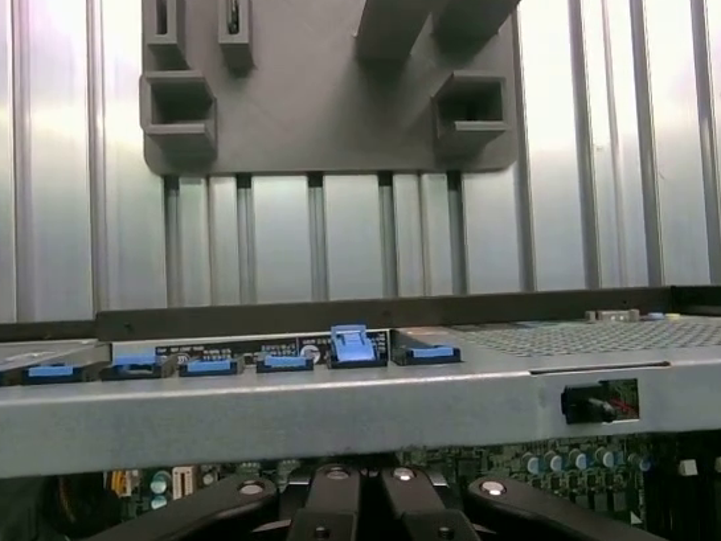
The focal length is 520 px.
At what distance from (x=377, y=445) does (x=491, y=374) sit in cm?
3.1

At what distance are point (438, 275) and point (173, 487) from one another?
0.576 ft

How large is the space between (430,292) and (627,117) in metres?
0.162

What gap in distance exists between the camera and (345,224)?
29.2 cm

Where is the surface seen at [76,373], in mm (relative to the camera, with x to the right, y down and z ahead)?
(-74, 27, 132)

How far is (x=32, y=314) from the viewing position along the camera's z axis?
0.267 metres

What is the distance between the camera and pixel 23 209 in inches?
10.62

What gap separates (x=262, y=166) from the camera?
0.282 m

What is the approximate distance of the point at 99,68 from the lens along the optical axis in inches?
10.95

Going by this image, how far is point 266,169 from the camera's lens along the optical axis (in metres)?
0.283

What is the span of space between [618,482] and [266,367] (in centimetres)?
23.5

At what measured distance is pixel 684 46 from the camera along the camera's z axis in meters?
0.326

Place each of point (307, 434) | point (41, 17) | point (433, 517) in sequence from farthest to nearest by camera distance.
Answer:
point (41, 17), point (307, 434), point (433, 517)

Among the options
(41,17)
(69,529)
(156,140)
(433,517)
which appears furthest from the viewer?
(41,17)

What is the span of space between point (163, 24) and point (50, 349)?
0.560 ft

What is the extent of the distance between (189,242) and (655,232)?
10.68 inches

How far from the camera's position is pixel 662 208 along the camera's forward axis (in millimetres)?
318

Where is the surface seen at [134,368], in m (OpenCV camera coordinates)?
(-0.061, 0.027, 0.138)

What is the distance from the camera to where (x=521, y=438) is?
0.406 ft

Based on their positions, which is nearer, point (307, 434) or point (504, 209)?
point (307, 434)

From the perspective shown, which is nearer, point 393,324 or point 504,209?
point 393,324

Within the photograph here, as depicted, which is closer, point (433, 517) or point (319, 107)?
point (433, 517)

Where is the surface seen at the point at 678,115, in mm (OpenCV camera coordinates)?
(193, -94, 323)
